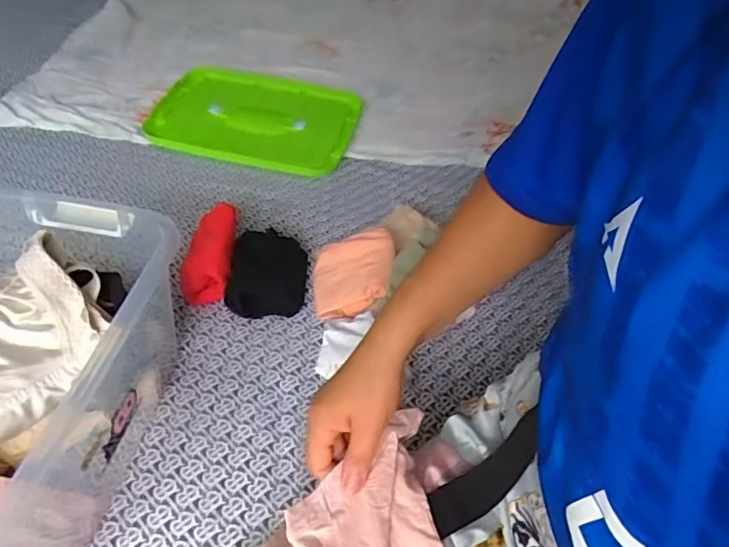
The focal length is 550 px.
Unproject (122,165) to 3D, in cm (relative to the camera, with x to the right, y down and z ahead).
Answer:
(-37.8, -17.0, 85.7)

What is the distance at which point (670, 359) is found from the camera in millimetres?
229

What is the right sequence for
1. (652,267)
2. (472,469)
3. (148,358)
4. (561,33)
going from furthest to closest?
(561,33)
(148,358)
(472,469)
(652,267)

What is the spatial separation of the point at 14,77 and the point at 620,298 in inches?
44.58

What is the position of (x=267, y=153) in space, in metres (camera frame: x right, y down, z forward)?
(-0.160, -0.198, 0.904)

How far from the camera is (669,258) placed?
0.226m

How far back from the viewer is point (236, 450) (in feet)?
1.790

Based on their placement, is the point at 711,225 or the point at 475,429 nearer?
the point at 711,225

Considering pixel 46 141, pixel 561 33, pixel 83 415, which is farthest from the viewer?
pixel 561 33

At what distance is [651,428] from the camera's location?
0.238 metres

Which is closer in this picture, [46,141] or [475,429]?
[475,429]

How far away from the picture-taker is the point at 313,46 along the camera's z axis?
4.060 feet

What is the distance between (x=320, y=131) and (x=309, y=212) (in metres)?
0.202

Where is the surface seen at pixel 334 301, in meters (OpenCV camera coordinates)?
(-0.037, 0.034, 0.665)

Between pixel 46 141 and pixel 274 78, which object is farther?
pixel 274 78

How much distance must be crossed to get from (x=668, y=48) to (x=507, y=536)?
1.073 feet

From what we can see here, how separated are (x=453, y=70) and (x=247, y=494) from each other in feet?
3.206

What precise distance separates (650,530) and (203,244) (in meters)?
0.542

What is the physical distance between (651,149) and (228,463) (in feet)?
1.512

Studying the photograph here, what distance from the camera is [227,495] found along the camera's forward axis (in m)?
0.515

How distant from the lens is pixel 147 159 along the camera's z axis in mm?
873

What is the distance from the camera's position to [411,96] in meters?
1.104

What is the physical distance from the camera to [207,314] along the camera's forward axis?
0.666 m
